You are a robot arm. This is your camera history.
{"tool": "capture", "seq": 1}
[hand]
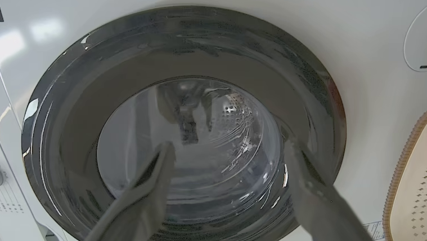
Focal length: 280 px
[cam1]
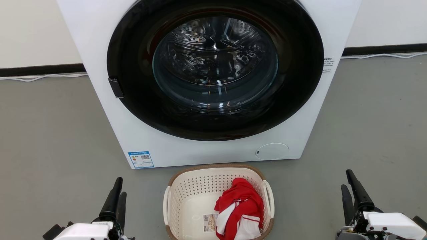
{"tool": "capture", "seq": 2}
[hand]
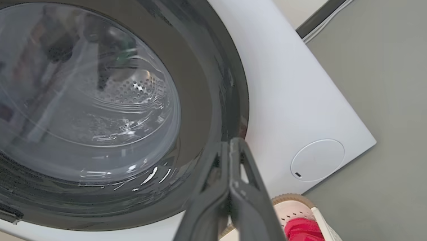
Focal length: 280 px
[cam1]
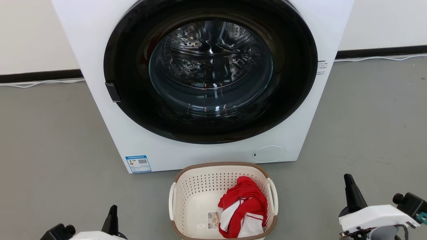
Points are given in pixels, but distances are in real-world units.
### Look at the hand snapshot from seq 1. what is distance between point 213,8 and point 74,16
6.7 in

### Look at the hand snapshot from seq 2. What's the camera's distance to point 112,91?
16.5 in

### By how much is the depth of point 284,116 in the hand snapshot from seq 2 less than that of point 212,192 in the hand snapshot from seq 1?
2.7 in

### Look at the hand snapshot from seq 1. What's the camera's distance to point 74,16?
12.9 in

